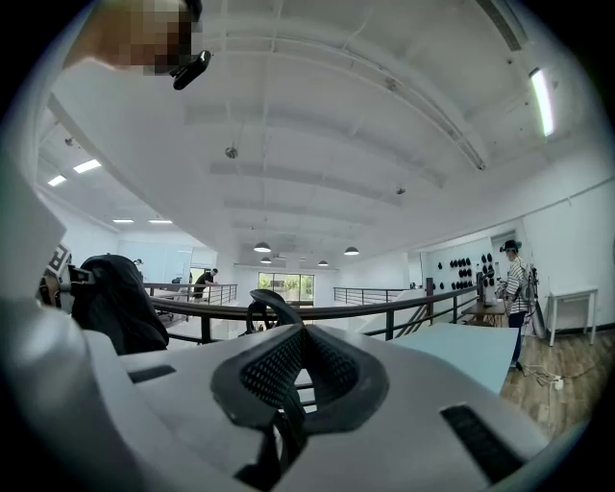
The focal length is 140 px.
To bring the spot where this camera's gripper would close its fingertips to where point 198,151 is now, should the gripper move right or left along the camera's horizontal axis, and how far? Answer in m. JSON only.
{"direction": "left", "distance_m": 2.153}

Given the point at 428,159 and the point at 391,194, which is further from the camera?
the point at 391,194

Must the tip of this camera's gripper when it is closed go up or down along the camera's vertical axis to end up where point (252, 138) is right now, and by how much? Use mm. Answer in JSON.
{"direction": "up", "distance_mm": 2045}

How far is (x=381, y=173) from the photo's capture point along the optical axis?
2943 mm

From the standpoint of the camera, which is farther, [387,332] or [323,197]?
[323,197]

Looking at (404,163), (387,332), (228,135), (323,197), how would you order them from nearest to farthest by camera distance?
1. (387,332)
2. (228,135)
3. (404,163)
4. (323,197)

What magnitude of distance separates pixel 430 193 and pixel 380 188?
151.9 cm

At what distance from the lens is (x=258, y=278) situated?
718.1cm

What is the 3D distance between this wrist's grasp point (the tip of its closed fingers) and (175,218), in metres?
3.424

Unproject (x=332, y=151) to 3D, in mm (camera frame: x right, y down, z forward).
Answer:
(491, -1918, 2515)

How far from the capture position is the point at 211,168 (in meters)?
2.669

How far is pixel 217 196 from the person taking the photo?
366.6 centimetres

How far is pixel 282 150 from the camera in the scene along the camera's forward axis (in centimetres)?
251.1

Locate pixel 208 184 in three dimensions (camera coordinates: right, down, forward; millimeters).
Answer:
(-2522, -1641, 3063)

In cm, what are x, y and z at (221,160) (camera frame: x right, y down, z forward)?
(-183.7, -187.2, 254.1)

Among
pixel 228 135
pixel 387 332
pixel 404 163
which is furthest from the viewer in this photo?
pixel 404 163

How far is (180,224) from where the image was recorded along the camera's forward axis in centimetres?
242.0

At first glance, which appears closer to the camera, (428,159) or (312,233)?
(428,159)

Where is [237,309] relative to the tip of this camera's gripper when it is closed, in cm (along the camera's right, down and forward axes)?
(-43.0, 32.8, 70.8)

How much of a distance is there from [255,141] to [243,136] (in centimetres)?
22.8

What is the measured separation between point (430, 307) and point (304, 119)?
470.9 centimetres

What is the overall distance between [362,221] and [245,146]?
4.314 metres

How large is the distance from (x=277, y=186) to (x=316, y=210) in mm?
1601

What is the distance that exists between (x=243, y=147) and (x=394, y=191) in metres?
3.832

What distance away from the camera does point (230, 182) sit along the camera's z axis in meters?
3.218

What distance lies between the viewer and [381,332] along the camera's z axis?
101.1 centimetres

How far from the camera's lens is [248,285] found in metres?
7.005
